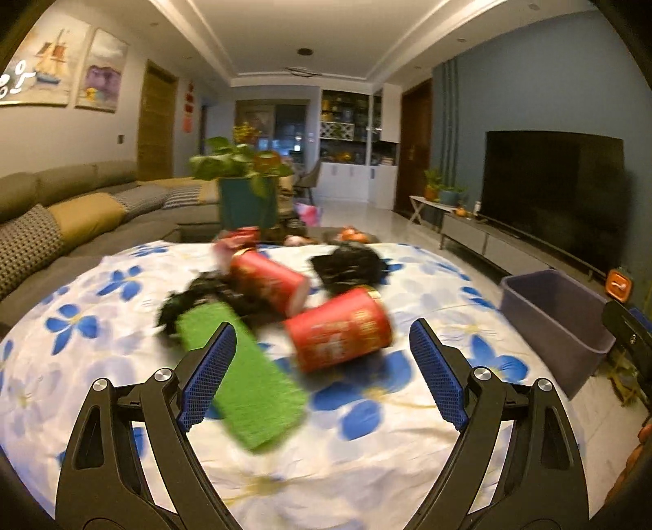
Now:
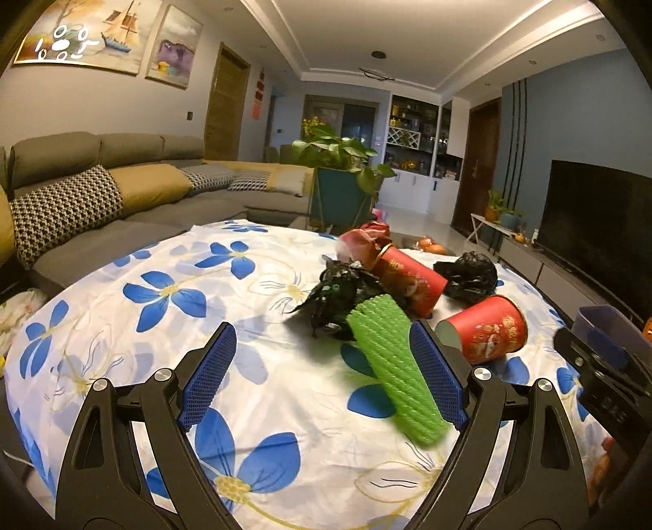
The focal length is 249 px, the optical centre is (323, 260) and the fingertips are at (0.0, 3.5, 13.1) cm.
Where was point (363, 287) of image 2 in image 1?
[208, 296]
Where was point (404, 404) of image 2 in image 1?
[229, 407]
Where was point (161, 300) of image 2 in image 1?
[69, 328]
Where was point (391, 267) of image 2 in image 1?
[242, 272]
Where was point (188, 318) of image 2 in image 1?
[84, 339]
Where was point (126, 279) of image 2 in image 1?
[48, 314]
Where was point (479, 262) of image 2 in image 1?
[352, 251]
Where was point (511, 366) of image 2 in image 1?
[390, 363]
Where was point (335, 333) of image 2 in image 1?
[178, 342]
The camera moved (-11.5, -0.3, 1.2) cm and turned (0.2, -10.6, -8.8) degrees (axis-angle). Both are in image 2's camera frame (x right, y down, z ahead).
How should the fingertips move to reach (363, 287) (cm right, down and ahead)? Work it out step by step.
Match in image 1: (208, 296)
Lens distortion: too large to triangulate
Estimated depth: about 23.6 cm
Right of the camera = (x - centre x) * depth / focal length = (363 - 323) * 23.6 / 249 = 3.8 cm
Down from the camera = (y - centre y) * depth / focal length = (287 - 260) * 23.6 / 249 = 2.6 cm
From the fingertips = (right, down, depth) - fingertips = (3.8, 2.6, 23.6) - (0.0, 3.5, 13.1) = (3.8, -0.9, 10.5) cm
Between the fingers? no
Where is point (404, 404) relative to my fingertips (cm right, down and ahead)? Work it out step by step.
Match in image 1: (229, 407)
Lens distortion: too large to triangulate
Estimated depth: about 14.6 cm
Right of the camera: about 5.6 cm
Down from the camera: about 10.1 cm
From the fingertips = (right, down, depth) - fingertips = (5.6, 10.1, 14.6) - (0.0, 3.5, 13.1) = (5.6, 6.6, 1.5) cm
Between the fingers? no
